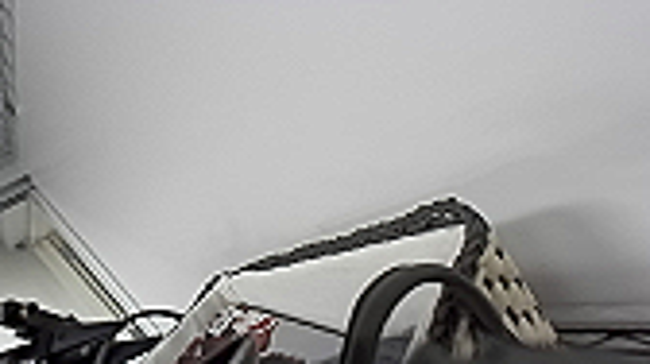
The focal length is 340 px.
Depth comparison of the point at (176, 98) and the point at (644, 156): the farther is the point at (176, 98).
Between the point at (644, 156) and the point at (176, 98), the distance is 481 mm.
